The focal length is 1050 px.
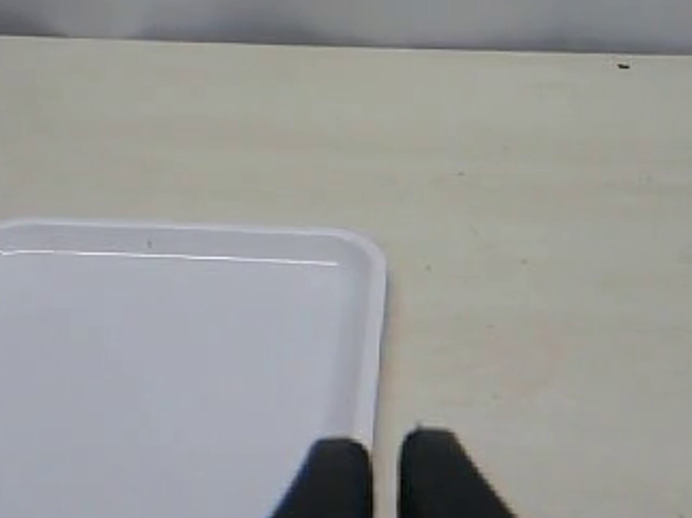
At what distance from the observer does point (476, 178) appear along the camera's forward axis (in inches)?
22.37

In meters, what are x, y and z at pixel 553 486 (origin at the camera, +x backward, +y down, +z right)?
(-0.382, 0.082, 0.075)

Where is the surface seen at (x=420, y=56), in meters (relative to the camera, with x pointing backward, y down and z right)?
(-0.708, -0.136, 0.050)

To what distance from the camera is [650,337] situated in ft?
1.487

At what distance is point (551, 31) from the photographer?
0.700 meters

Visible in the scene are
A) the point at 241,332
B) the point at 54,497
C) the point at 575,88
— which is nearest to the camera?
the point at 54,497

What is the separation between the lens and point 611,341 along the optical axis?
451mm

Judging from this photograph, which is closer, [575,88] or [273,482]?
[273,482]

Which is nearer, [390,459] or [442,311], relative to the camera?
[390,459]

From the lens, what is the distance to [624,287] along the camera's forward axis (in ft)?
1.585

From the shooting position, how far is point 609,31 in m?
0.696

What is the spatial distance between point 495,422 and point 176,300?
155 millimetres

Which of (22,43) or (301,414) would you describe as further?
(22,43)

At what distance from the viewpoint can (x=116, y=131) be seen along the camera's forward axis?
619mm

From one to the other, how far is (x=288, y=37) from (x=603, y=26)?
0.210 m

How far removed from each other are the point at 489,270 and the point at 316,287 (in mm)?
83

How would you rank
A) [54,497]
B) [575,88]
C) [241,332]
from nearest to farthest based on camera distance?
[54,497]
[241,332]
[575,88]

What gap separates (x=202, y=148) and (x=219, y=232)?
0.115 meters

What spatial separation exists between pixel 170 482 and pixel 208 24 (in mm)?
421

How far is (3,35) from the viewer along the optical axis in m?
0.752

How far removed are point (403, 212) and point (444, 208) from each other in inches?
0.85

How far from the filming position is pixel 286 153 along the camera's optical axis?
0.595 m

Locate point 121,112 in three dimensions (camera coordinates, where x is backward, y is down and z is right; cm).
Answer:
(-64.1, -8.9, -13.6)
